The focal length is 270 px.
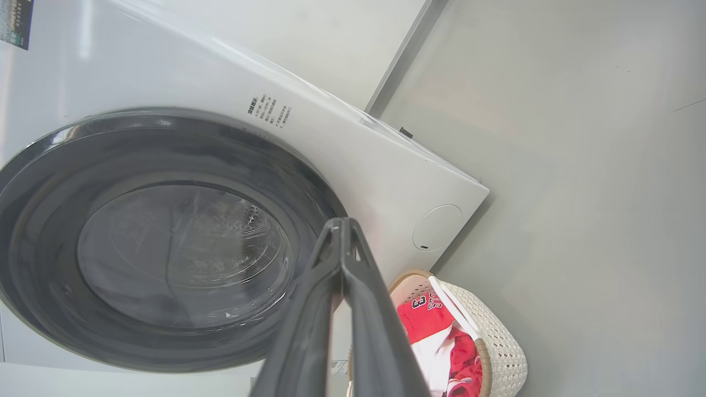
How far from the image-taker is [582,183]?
16.95 inches

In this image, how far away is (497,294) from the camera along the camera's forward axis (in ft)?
1.633

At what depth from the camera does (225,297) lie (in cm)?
51.4

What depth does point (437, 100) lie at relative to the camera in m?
0.814

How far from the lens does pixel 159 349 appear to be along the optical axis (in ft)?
1.582

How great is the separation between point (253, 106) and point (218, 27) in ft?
2.001

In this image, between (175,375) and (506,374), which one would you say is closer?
(506,374)

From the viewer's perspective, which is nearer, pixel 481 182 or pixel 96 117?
pixel 96 117

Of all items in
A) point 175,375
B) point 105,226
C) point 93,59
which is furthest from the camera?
point 175,375

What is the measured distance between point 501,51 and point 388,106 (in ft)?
1.527

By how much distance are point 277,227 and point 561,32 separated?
2.236 ft

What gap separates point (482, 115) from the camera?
2.138ft

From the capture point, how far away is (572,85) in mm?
487

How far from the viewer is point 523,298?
459 millimetres

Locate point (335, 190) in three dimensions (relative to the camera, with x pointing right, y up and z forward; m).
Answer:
(-0.028, 0.049, 0.425)

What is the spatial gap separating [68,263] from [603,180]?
78.3 cm

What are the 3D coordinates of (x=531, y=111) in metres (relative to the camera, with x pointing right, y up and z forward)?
(0.361, 0.225, 0.543)

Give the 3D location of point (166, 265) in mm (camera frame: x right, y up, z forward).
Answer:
(-313, -73, 451)

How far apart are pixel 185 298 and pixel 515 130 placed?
2.391 ft

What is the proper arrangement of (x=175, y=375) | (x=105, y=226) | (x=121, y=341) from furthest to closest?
1. (x=175, y=375)
2. (x=121, y=341)
3. (x=105, y=226)

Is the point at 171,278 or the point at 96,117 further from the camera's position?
the point at 171,278

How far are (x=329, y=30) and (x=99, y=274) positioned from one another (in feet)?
2.749

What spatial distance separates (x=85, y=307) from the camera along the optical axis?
39.8 cm
